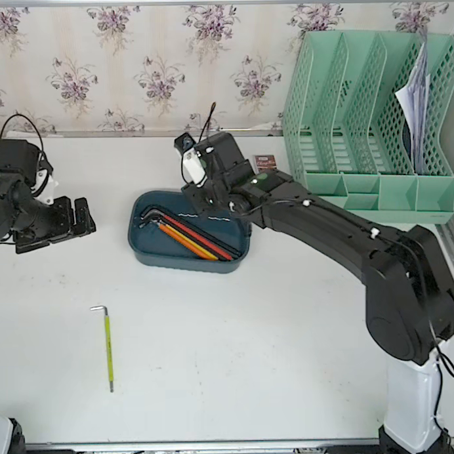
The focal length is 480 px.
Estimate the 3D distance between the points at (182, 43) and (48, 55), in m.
0.310
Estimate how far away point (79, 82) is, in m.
1.161
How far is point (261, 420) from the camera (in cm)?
80.1
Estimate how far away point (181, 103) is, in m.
1.215
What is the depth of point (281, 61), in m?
1.136
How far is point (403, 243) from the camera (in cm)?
54.7
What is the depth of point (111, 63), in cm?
112.1
